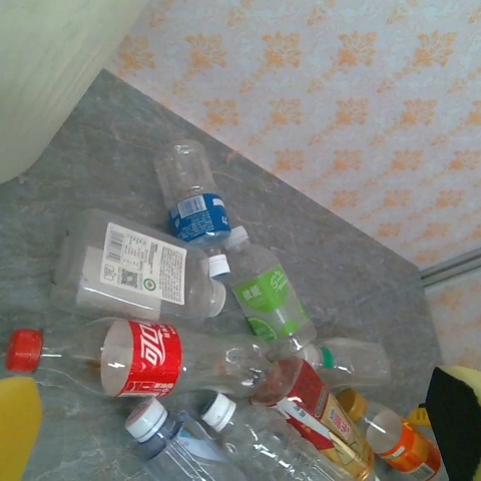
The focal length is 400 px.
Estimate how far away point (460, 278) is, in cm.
85.5
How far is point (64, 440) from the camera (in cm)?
30.4
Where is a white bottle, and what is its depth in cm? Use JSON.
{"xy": [119, 266], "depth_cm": 34.3}
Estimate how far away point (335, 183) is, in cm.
68.7
